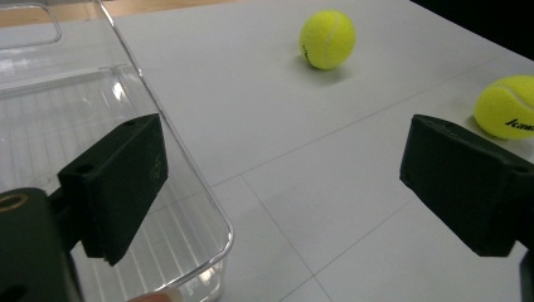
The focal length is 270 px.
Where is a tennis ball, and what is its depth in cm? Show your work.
Position in the image: (326, 33)
Edges: (300, 39), (355, 39)
Size in the image = 355 - 300 = 55 px
Actual size ~ 6.3 cm
Depth = focal length * actual size / size in the image = 270 * 6.3 / 55 = 30.9 cm
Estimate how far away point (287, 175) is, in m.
0.225
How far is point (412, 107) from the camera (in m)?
0.320
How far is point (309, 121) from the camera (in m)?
0.274
